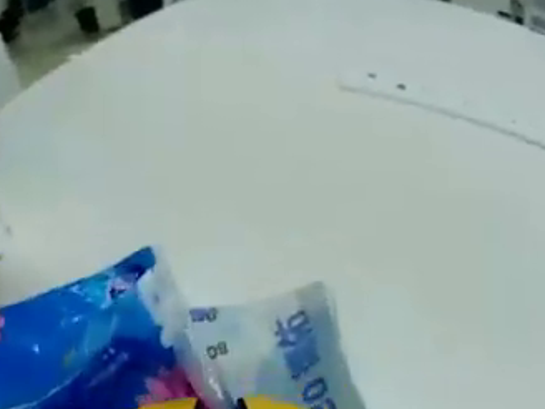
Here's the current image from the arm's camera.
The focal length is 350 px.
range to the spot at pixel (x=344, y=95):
30.2 centimeters.
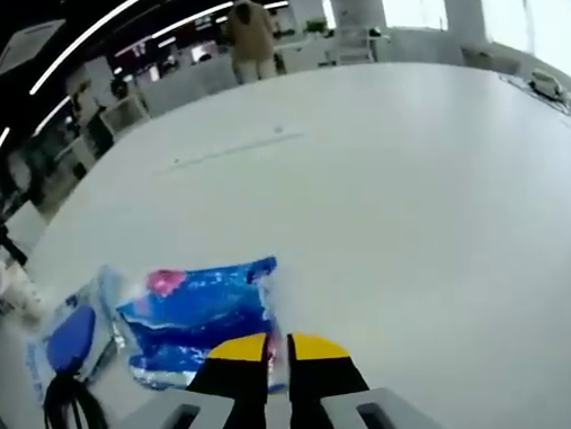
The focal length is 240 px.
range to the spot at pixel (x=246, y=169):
32.0 centimeters.
